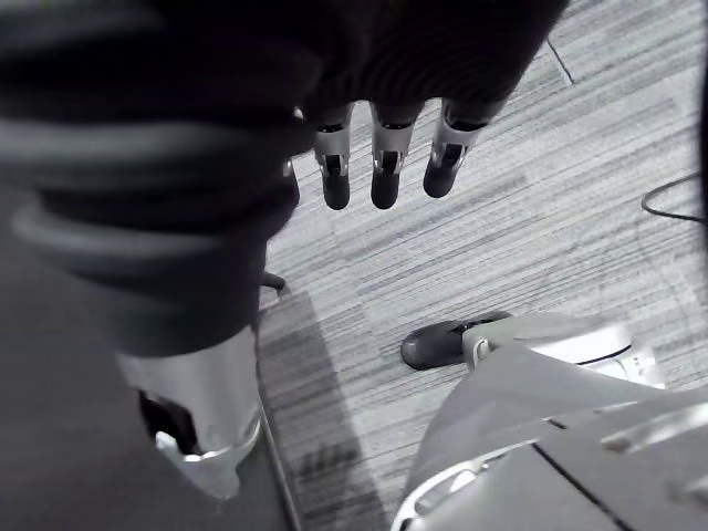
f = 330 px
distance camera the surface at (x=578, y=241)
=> 22.0 in
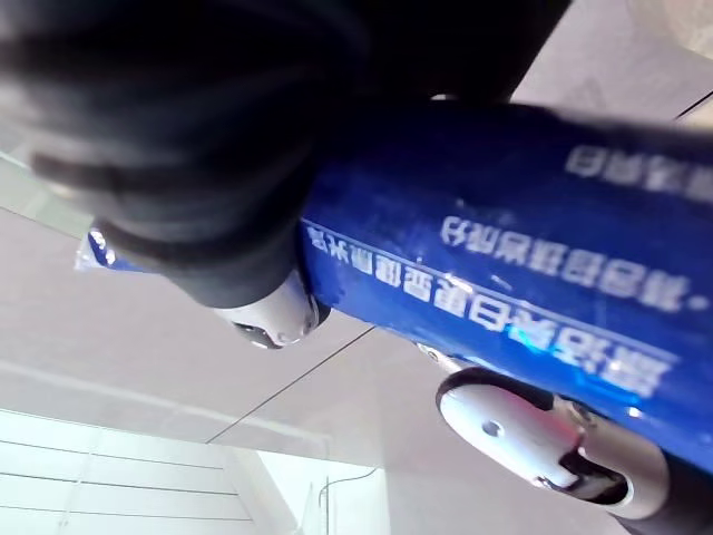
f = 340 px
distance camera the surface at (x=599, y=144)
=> 2.0 in
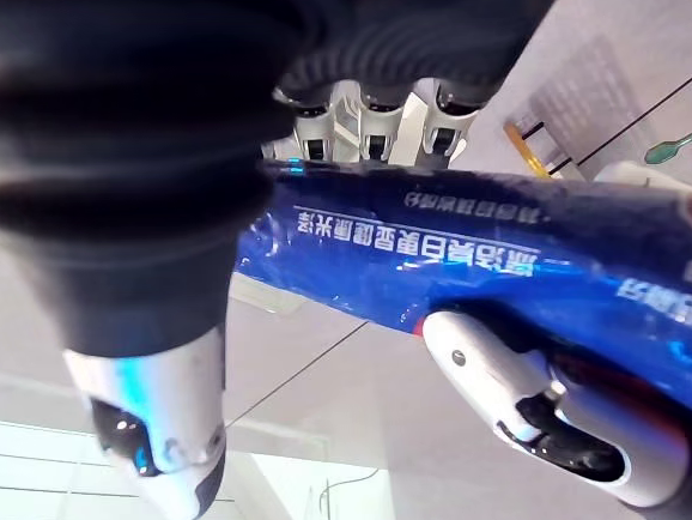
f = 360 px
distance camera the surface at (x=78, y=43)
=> 1.5 in
